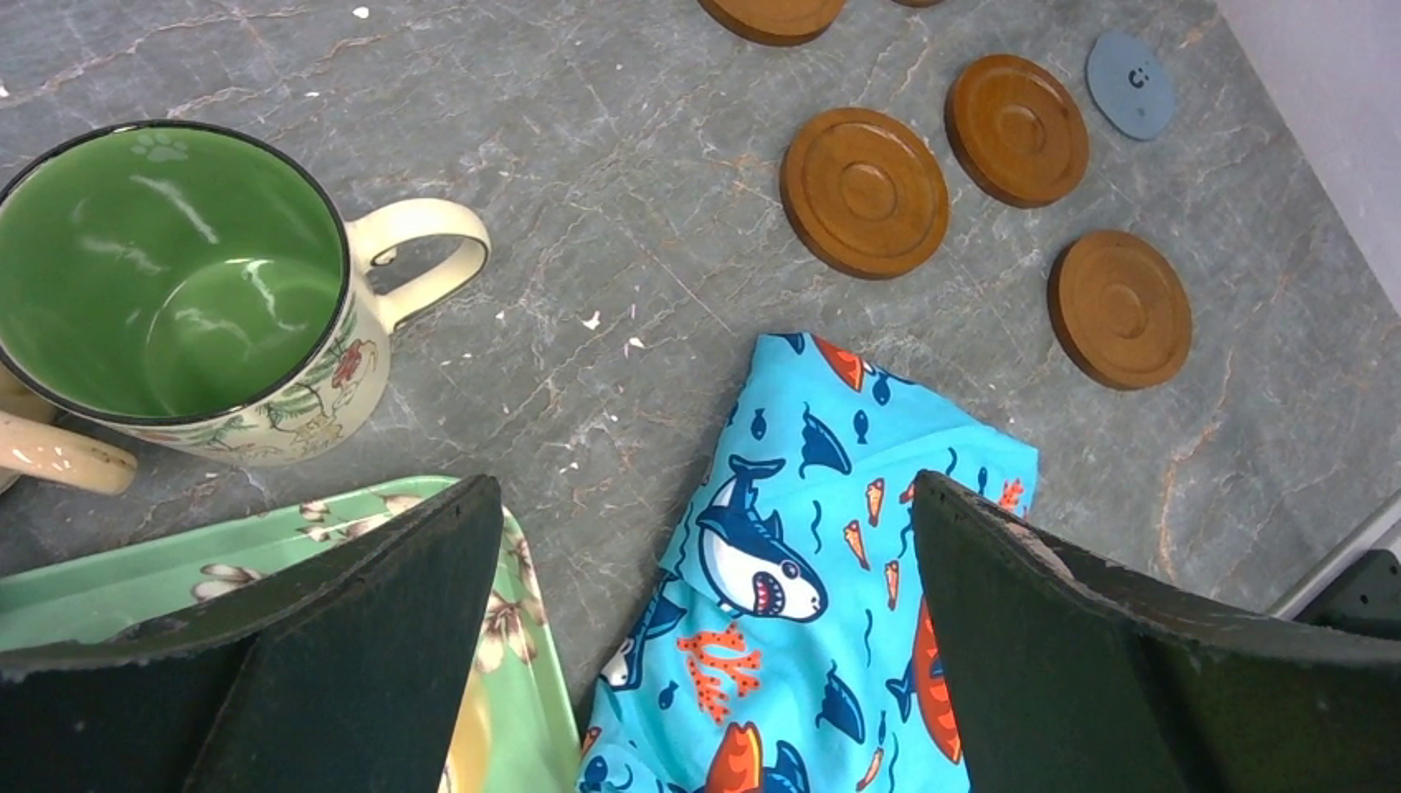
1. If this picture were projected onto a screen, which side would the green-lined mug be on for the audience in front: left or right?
left
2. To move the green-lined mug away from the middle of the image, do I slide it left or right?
left
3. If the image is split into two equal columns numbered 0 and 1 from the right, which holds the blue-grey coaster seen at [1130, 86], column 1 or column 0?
column 0
